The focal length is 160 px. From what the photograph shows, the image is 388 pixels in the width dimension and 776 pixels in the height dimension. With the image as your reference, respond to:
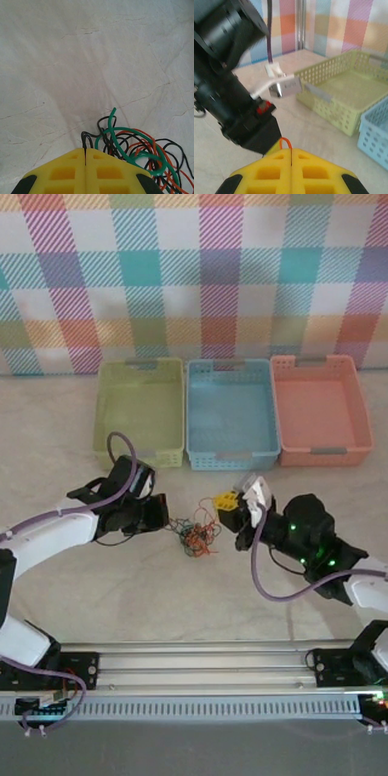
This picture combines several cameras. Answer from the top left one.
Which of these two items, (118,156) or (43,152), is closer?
(43,152)

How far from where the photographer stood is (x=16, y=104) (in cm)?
12.2

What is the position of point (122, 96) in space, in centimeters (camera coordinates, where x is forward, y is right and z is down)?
(17.5, 2.7, 0.0)

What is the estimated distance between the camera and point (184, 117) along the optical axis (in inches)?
9.20

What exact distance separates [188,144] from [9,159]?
0.240 meters

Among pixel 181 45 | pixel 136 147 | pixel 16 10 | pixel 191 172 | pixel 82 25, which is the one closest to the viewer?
pixel 16 10

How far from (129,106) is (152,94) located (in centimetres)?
3.7

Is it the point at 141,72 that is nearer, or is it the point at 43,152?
the point at 43,152

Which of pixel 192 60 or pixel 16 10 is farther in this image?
pixel 192 60

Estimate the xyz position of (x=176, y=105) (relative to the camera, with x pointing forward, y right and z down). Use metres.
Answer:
(0.223, 0.108, 0.011)

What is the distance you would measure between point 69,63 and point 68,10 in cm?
4.6

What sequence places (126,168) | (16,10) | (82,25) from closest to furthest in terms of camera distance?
(126,168)
(16,10)
(82,25)

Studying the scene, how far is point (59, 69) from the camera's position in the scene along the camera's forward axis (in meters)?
0.138

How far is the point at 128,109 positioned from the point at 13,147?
120 millimetres

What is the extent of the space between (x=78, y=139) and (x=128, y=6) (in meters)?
0.148

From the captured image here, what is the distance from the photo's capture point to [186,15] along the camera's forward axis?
22.3cm

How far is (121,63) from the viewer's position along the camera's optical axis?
0.172 m

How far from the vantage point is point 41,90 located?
131 mm

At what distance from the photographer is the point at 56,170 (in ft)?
0.231

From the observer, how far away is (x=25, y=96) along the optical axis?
0.125 m

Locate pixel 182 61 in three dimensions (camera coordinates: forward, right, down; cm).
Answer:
(22.4, 11.6, -4.8)

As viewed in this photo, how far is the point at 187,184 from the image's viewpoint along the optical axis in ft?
0.812

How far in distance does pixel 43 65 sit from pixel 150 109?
13.5cm
